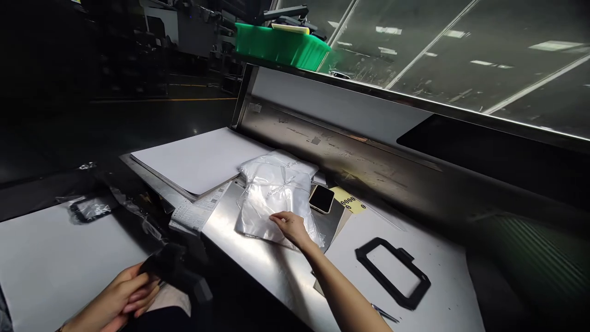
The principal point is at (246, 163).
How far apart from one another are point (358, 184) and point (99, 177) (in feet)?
3.513

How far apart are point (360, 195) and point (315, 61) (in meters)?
0.645

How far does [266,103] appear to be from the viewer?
0.663 meters

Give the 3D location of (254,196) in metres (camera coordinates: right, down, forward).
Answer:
(0.024, 0.132, 0.438)

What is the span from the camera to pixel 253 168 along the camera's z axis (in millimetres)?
521

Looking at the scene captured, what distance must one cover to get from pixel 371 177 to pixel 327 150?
0.717 feet

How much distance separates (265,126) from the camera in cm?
72.0

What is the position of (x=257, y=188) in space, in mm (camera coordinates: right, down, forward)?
(33, 107, 458)

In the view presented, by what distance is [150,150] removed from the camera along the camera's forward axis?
52.3 cm

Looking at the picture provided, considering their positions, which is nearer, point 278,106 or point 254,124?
point 278,106

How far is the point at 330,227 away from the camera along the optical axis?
44.4cm

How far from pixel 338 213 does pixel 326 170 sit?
260mm

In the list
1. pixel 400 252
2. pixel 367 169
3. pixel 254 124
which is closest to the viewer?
pixel 400 252

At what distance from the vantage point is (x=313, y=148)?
0.647 meters

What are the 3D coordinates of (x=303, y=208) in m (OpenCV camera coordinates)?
(0.172, 0.185, 0.444)

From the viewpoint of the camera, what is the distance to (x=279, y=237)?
0.360m

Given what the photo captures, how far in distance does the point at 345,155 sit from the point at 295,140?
21.6cm

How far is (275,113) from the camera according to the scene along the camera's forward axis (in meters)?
0.659

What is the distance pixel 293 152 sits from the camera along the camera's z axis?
0.721 m

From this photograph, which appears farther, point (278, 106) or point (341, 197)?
point (278, 106)

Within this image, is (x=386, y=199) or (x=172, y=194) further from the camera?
(x=386, y=199)

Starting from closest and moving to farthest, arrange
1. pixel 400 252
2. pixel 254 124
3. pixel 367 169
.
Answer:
pixel 400 252, pixel 367 169, pixel 254 124

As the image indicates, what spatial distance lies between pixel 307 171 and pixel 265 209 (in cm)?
28.7
